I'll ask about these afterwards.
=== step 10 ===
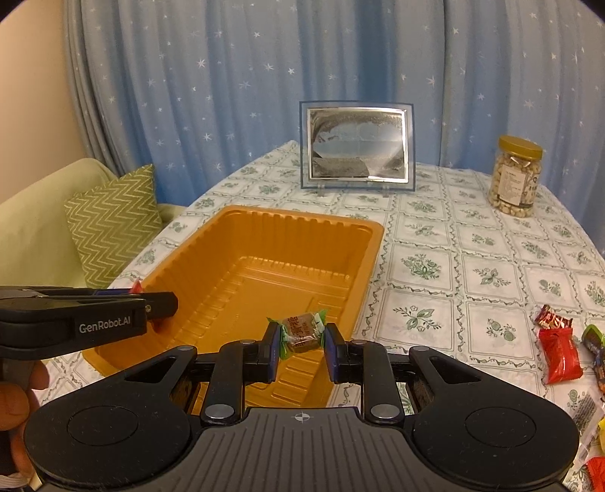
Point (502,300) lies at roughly 10.9 in from the camera.
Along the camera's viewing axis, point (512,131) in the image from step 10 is 21.2 in out.
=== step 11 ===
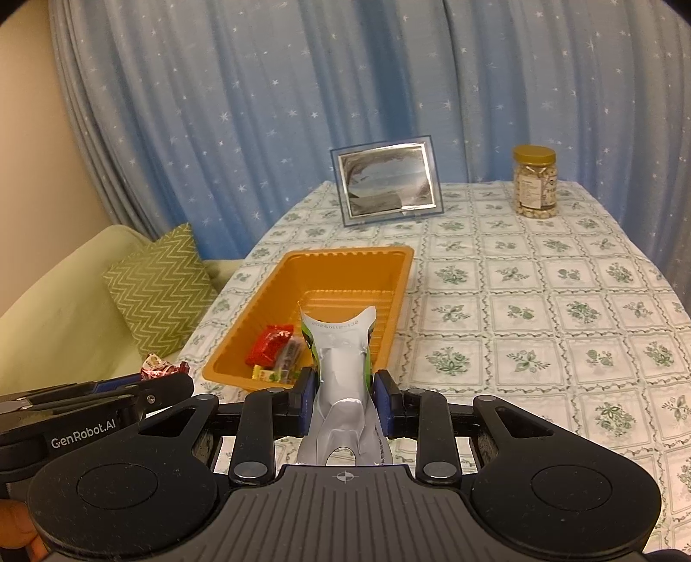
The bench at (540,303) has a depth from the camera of 15.8 in.
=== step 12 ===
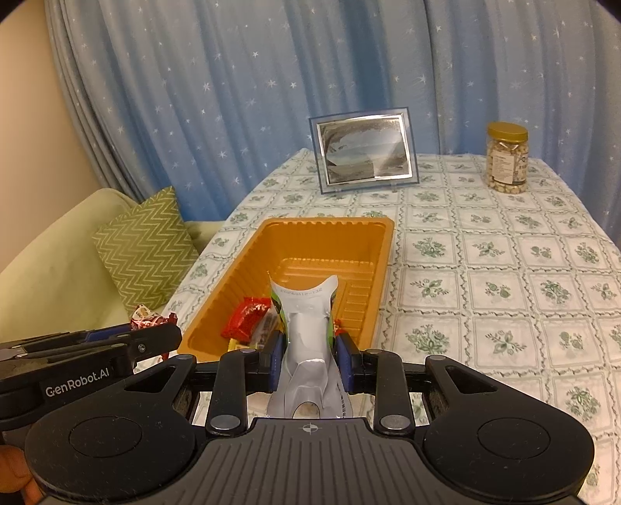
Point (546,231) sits 15.3 in from the camera.
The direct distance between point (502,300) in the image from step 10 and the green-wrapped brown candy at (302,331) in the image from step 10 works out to 11.1 in.
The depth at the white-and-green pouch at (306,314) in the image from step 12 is 5.4 in.
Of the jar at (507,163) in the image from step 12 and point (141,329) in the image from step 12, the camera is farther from the jar at (507,163) in the image from step 12.
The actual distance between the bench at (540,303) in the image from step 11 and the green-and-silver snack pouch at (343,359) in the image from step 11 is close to 15.3 in.
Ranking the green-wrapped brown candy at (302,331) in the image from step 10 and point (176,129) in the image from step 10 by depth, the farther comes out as point (176,129) in the image from step 10.
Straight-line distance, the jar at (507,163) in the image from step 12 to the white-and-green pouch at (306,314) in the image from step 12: 22.7 in.
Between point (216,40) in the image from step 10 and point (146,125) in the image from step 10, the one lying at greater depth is point (146,125) in the image from step 10.
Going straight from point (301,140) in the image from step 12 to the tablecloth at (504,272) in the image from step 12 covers 28.8 in.
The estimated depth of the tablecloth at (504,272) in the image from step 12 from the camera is 14.1 in.
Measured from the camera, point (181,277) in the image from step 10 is 11.7 in away.
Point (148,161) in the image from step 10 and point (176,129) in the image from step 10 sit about 8.8 in from each other.
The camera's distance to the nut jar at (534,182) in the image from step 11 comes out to 21.1 in.
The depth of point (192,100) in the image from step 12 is 33.1 in.
